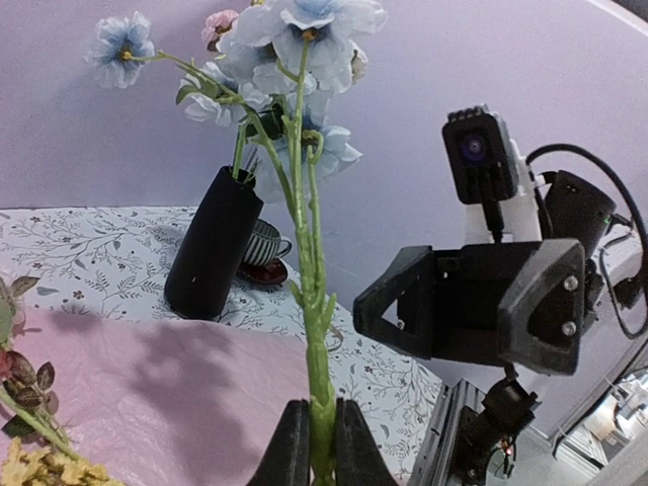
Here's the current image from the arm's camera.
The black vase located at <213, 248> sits 37 cm from the gripper's fingertips.
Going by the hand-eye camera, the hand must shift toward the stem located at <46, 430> down.
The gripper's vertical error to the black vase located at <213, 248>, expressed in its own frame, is 11 cm down.
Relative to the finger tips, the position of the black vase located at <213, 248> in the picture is higher.
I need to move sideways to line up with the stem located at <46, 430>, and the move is 22 cm left.
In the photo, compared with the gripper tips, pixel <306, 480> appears lower.
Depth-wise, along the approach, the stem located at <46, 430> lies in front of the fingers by 4 cm.
